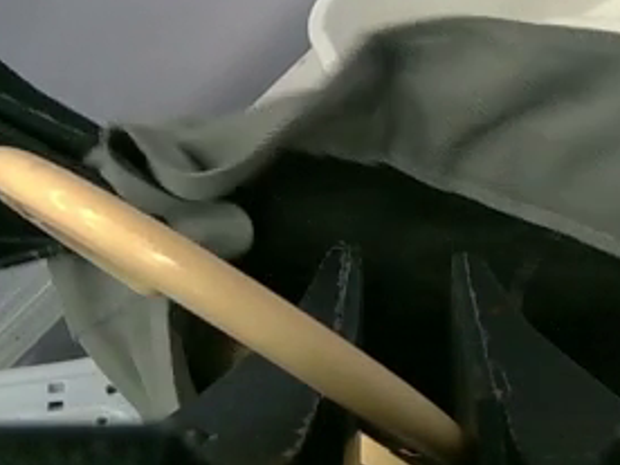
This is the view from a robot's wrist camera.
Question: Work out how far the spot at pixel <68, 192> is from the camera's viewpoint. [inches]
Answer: 3.5 in

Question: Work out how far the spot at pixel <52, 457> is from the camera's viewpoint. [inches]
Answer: 1.4 in

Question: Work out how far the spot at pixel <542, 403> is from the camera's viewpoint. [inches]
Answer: 3.3 in

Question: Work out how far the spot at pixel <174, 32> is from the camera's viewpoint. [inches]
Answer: 29.4 in

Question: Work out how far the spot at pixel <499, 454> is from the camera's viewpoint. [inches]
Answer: 2.7 in

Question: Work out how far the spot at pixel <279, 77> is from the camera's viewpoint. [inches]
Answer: 32.9 in

